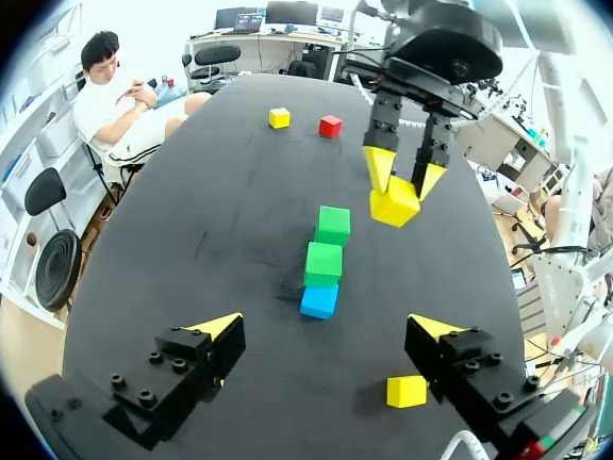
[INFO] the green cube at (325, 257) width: 3.1 cm
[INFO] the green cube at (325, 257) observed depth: 19.4 cm
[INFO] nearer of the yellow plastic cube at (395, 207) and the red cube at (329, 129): the yellow plastic cube
